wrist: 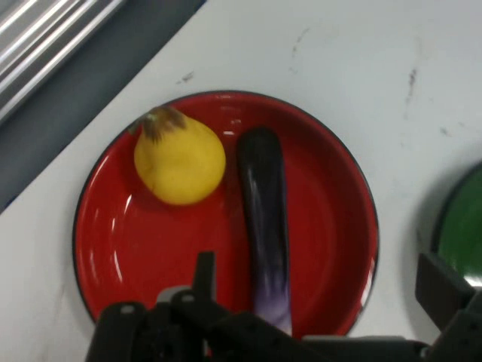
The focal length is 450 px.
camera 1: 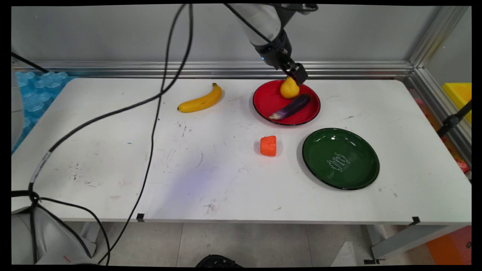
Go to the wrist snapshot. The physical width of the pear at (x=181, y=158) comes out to 8 centimetres.
